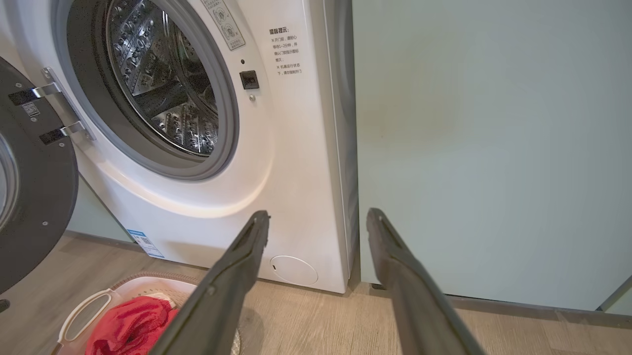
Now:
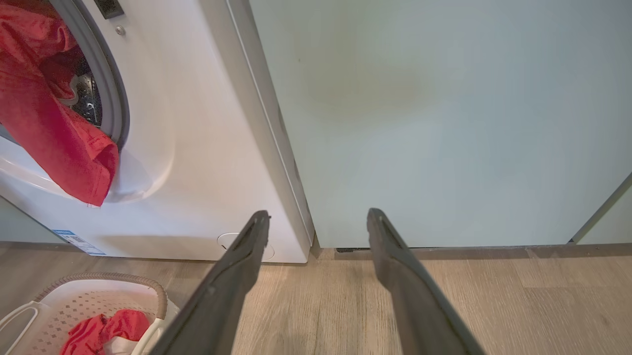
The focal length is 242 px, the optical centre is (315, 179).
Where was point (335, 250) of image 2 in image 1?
[371, 286]
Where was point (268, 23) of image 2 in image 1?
[363, 109]
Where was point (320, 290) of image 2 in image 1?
[354, 321]
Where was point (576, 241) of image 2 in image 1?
[605, 310]
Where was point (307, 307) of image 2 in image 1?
[341, 335]
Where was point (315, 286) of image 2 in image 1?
[349, 317]
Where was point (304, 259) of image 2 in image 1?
[343, 290]
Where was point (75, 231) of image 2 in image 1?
[147, 233]
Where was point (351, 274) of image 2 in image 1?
[384, 311]
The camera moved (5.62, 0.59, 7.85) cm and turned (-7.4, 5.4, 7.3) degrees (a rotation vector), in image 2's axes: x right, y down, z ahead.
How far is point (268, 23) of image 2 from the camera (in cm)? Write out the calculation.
Match in image 1: (363, 109)
Lens distortion: small
Corrected for the turn = (363, 109) rotated by (7.4, -5.4, -7.3) degrees = (330, 70)
Parallax in x = 330 - 268 = 62 px
Pixels from centre = 330 - 315 = 15 px
Depth = (focal length × move right - pixels from centre × move ahead) / parallax = (242 × 5.62 - 15 × 7.85) / 62 = (1360.04 - 117.75) / 62 = 1242.29 / 62 = 20.0 cm
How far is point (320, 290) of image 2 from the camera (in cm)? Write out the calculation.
Match in image 1: (354, 321)
Lens distortion: small
Corrected for the turn = (354, 321) rotated by (7.4, -5.4, -7.3) degrees = (344, 276)
Parallax in x = 344 - 320 = 24 px
Pixels from centre = 344 - 315 = 29 px
Depth = (focal length × move right - pixels from centre × move ahead) / parallax = (242 × 5.62 - 29 × 7.85) / 24 = (1360.04 - 227.65) / 24 = 1132.39 / 24 = 47.2 cm
